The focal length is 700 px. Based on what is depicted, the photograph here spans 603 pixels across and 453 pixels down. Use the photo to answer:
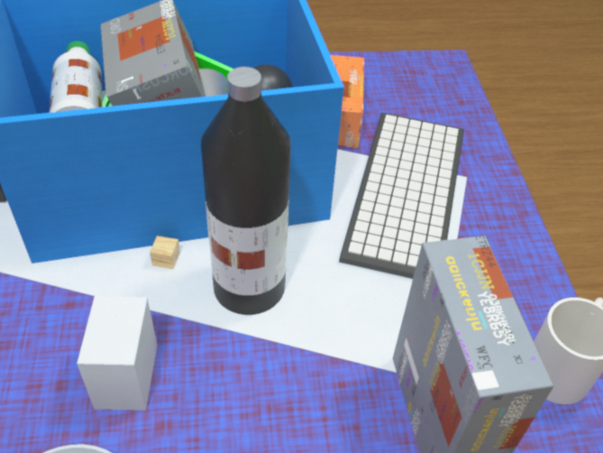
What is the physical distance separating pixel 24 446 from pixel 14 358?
107mm

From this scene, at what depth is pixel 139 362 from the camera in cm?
70.1

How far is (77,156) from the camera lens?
0.760 meters

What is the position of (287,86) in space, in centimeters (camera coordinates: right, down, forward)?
(-1.7, -17.5, 86.6)

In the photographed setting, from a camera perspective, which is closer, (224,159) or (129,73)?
(224,159)

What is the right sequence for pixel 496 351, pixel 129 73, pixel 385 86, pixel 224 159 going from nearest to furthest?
1. pixel 496 351
2. pixel 224 159
3. pixel 129 73
4. pixel 385 86

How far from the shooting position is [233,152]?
2.129 ft

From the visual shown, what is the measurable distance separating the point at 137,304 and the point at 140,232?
0.167m

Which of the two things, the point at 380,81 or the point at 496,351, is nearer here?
the point at 496,351

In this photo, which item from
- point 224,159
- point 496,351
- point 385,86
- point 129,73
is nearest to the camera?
point 496,351

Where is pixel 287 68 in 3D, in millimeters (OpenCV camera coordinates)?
(-21, -235, 1032)

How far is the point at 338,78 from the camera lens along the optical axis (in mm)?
782

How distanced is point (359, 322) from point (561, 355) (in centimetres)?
23.2

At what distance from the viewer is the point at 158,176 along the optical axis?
807 millimetres

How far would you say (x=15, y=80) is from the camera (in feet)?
2.900

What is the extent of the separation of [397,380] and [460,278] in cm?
20.9

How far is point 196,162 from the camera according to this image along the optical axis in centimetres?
80.5

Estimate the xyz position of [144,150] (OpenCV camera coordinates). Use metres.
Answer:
(-0.173, -0.084, 0.774)

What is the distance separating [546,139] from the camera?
2278mm

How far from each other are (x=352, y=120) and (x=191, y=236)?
28.8 centimetres

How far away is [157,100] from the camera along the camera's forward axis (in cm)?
76.4

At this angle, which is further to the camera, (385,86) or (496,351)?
(385,86)

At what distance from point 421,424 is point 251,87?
0.374 metres
